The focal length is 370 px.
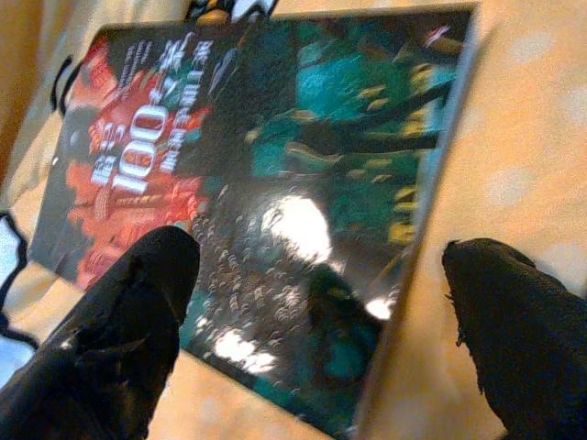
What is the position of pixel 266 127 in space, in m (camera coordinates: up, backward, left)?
(0.035, -0.145, 0.011)

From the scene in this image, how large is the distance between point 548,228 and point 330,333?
2.64 inches

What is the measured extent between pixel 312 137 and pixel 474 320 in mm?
80

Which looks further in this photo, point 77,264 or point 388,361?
point 77,264

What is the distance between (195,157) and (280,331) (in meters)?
0.082

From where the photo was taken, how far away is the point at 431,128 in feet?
0.380

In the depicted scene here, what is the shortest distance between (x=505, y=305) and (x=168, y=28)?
0.617ft

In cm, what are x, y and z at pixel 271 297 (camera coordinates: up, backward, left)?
(-2.8, -12.9, 0.8)

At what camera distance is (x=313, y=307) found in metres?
0.121

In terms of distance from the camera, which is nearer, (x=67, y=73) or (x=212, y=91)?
(x=212, y=91)

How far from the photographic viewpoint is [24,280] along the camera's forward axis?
19.9cm

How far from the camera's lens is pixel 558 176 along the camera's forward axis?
10.0cm

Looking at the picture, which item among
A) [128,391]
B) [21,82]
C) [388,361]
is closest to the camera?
[128,391]

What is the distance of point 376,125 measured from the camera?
12.4cm

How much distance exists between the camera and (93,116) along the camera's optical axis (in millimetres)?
197

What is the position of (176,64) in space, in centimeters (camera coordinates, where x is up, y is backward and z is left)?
(7.3, -17.7, 5.5)

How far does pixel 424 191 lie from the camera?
0.114 metres

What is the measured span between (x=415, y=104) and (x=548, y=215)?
1.98 inches

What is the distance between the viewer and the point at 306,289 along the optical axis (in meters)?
0.124

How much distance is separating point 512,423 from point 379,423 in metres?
0.045

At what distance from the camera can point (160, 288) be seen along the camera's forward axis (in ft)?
0.250

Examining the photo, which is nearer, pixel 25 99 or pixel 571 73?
pixel 571 73

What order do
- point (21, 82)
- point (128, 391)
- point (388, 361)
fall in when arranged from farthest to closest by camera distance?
point (21, 82) → point (388, 361) → point (128, 391)
